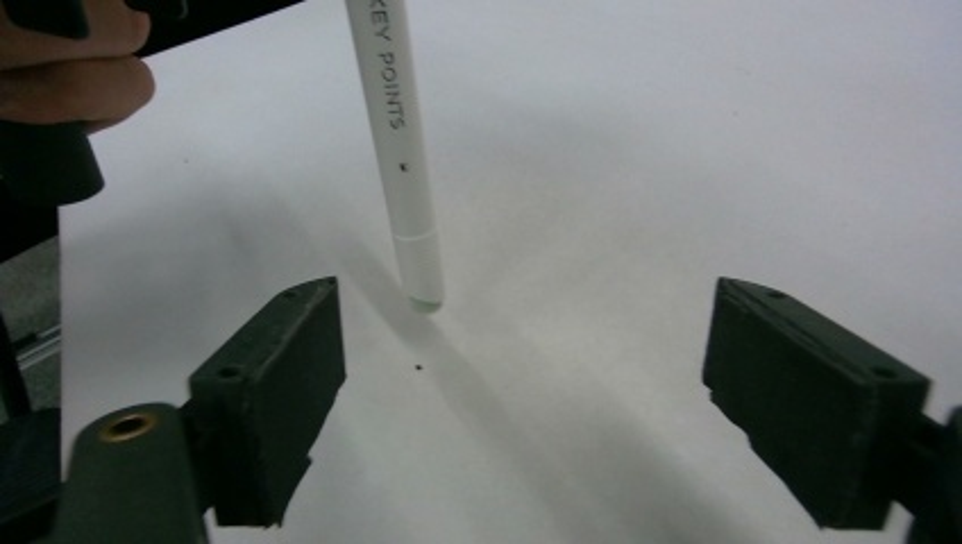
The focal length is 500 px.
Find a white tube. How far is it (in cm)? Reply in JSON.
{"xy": [398, 116], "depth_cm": 13.1}
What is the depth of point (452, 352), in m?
0.163
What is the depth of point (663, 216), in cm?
18.8
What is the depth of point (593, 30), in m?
0.313
